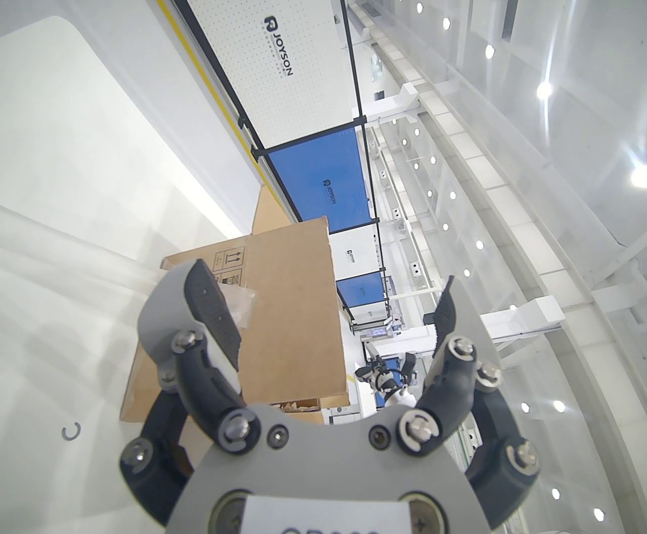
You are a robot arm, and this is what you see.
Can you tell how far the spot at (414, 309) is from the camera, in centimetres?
~650.4 cm

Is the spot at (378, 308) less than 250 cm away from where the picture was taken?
no

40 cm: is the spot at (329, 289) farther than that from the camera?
no

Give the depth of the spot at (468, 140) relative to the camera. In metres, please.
~5.671 m

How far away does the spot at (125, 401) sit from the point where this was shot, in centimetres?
~27.8 cm

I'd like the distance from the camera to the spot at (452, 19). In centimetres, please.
~508.7 cm

